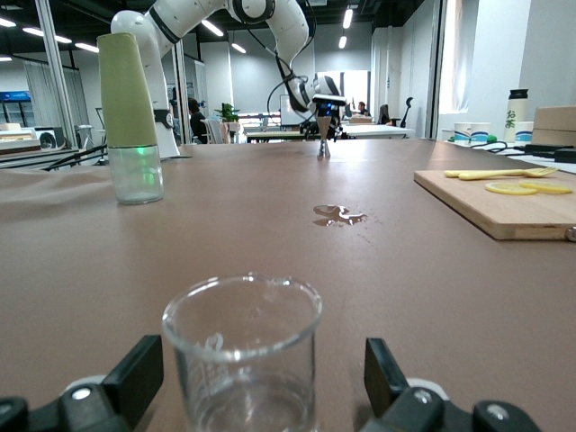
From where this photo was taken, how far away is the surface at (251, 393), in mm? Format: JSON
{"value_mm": 149}
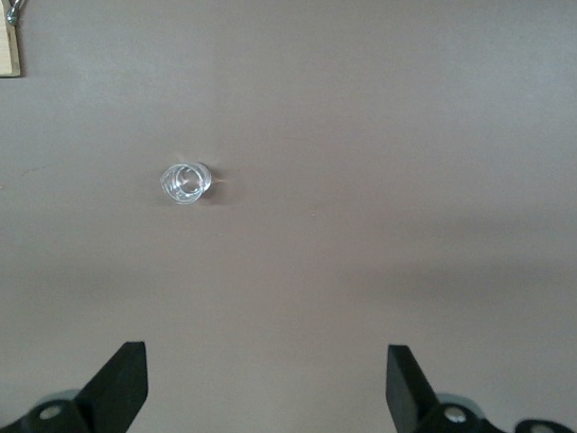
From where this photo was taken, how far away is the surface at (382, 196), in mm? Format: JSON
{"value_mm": 549}
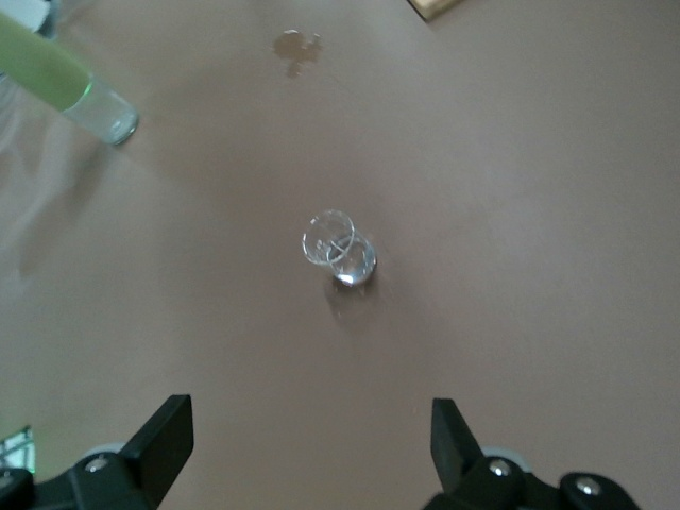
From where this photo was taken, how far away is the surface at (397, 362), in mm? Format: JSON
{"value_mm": 342}
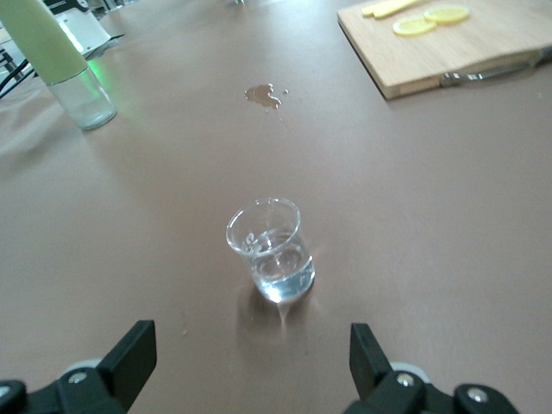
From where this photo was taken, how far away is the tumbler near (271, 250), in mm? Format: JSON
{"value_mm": 234}
